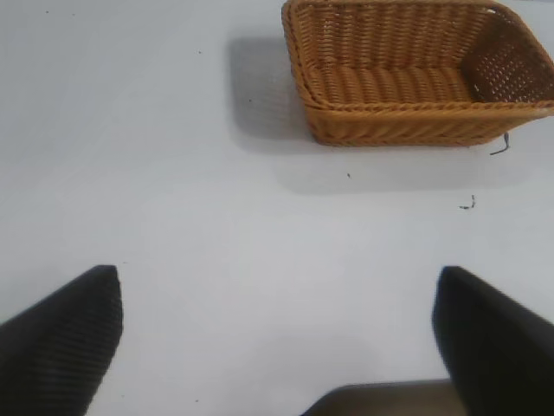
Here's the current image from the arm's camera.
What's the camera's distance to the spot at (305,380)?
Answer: Depth: 0.314 metres.
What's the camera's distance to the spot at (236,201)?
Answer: Depth: 0.395 metres.
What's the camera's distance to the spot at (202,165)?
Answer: Depth: 0.414 metres.
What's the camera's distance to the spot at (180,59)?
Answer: Depth: 0.496 metres.
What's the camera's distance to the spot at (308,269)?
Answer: Depth: 0.364 metres.
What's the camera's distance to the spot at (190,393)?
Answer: Depth: 0.301 metres.
